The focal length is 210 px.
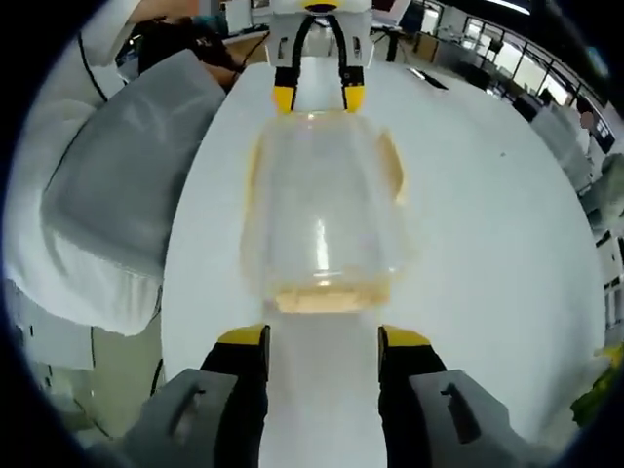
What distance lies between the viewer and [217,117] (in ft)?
1.014

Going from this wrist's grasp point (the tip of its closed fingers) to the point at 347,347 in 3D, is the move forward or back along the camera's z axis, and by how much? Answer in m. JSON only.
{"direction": "forward", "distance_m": 0.027}

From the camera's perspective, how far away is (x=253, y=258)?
189 mm

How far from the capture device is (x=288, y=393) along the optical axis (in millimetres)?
137

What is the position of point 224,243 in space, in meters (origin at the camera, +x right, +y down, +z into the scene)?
(-0.097, 0.006, 0.196)

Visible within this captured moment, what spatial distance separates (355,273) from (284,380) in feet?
0.377

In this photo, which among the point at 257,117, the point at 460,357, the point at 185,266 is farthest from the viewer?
the point at 257,117

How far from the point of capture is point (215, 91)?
33.6cm

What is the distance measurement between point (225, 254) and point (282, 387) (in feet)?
0.447

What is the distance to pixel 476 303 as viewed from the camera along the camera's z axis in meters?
0.165

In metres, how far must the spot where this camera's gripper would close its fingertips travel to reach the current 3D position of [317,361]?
0.054

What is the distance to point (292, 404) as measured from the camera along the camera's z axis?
132 millimetres

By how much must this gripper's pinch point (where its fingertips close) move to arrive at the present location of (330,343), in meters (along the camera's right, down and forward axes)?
(-0.003, 0.034, 0.029)

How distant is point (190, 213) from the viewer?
0.213 m

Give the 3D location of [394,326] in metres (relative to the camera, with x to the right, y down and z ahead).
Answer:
(0.066, 0.078, 0.161)

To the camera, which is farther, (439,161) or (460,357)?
(439,161)

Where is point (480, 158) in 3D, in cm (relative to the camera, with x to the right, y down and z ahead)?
(28.8, -14.2, 26.7)

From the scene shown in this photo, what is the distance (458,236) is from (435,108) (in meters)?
0.326

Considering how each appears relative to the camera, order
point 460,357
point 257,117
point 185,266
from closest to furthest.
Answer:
point 460,357
point 185,266
point 257,117

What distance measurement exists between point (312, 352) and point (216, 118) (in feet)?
1.320

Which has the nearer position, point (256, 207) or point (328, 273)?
point (328, 273)

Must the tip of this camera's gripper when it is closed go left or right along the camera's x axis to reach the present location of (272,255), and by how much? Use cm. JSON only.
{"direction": "left", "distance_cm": 5.5}

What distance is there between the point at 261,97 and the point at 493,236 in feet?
1.529

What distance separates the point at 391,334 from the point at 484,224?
0.226 m

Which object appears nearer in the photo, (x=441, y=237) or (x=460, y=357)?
(x=460, y=357)

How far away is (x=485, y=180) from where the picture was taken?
9.53 inches

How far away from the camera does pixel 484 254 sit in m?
0.189
